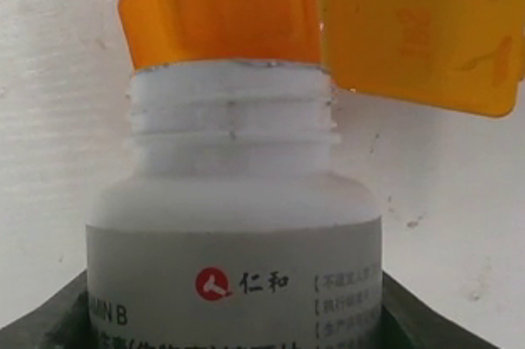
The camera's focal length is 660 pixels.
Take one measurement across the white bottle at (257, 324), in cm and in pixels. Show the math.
Physical size ≈ 4.5 cm
Edge pixels: (93, 324), (376, 324)
Size in the image = 376 - 93 = 283 px
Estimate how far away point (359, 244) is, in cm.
10.1
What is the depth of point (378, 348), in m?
0.107
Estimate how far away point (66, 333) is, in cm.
9.6
